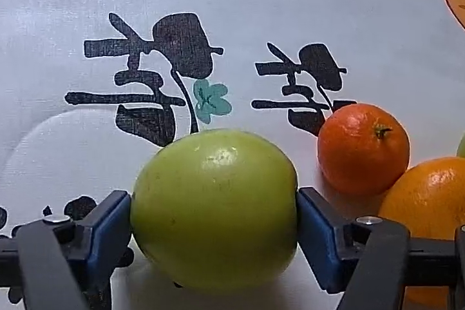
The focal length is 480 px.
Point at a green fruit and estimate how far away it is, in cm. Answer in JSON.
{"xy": [213, 216], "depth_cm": 12.5}
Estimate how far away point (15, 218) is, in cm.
16.2
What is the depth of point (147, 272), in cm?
16.3
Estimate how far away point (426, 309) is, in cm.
16.4
